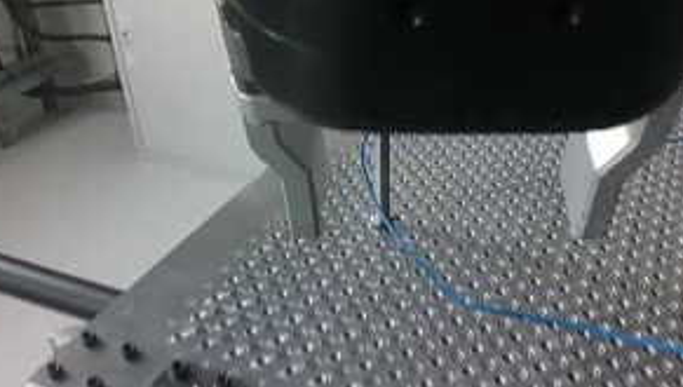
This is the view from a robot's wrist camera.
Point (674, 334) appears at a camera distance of 0.45 meters.
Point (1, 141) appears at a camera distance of 2.13 meters.
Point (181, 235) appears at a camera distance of 1.74 meters.
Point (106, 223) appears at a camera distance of 1.79 meters.
